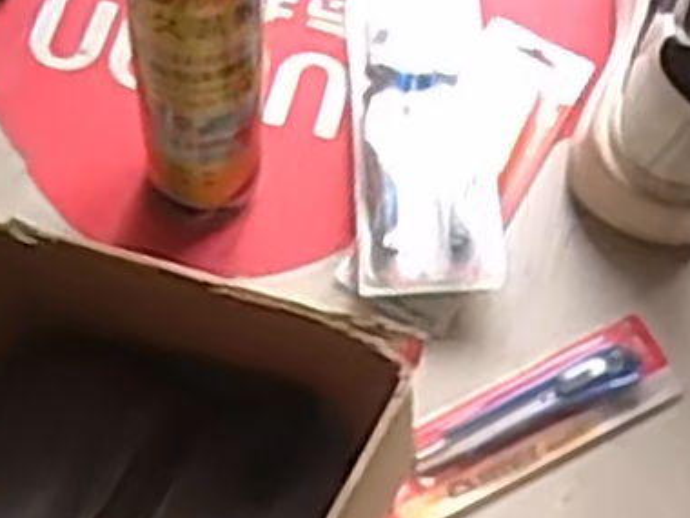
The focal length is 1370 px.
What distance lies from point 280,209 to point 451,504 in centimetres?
19.1

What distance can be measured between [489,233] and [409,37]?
13.5 cm

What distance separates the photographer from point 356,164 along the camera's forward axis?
778 mm

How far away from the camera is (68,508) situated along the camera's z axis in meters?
0.548

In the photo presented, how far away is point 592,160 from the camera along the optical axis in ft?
2.491

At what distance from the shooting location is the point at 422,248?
2.454 ft

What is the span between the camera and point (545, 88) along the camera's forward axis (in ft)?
2.709

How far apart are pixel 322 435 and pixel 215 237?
238 mm

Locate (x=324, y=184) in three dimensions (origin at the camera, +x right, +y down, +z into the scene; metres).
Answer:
(-0.012, -0.043, 0.785)

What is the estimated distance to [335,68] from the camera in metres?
0.826

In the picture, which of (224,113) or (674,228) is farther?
(674,228)

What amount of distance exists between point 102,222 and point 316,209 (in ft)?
0.394

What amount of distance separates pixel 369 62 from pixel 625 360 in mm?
224

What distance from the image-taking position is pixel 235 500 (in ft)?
1.817

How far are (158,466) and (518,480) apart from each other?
23.9 cm

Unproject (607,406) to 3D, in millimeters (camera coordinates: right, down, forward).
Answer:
(140, 78, 742)

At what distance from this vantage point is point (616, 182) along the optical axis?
74.9 cm

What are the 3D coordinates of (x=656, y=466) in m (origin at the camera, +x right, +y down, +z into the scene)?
(0.164, 0.109, 0.734)

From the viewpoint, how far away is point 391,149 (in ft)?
2.518
